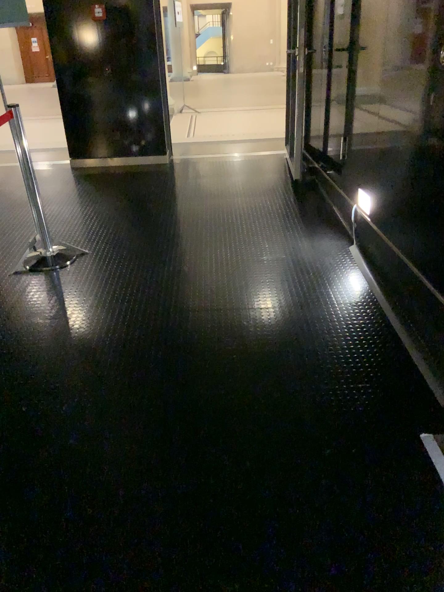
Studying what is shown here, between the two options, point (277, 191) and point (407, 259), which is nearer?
point (407, 259)

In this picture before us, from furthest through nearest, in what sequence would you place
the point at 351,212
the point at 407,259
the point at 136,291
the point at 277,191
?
1. the point at 277,191
2. the point at 351,212
3. the point at 136,291
4. the point at 407,259

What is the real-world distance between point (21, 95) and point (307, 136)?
2266 millimetres

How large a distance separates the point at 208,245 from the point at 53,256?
1.06m

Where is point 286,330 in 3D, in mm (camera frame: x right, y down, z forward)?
(340, 213, 2543)

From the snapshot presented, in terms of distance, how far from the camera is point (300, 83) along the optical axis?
407 centimetres

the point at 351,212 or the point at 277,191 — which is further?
the point at 277,191

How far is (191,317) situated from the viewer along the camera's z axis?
2.69 m

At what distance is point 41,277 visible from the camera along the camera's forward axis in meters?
3.15

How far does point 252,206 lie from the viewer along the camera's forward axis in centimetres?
409

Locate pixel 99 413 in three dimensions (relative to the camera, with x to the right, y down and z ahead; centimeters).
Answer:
(-51, 52, 207)

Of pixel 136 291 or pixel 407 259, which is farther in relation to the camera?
pixel 136 291

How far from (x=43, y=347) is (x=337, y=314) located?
1.55 m

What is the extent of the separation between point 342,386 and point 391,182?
1.42 m

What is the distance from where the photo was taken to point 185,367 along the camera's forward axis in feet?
7.60

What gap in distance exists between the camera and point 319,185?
4133 millimetres

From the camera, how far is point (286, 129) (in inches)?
171

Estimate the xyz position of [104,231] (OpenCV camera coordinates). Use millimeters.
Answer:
(-893, -445, 3756)

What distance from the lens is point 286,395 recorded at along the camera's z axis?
6.95 ft

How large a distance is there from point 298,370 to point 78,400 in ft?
3.25

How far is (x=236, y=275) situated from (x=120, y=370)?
1.06 meters

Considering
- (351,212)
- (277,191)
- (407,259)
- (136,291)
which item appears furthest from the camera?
(277,191)

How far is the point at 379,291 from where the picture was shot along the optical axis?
281cm
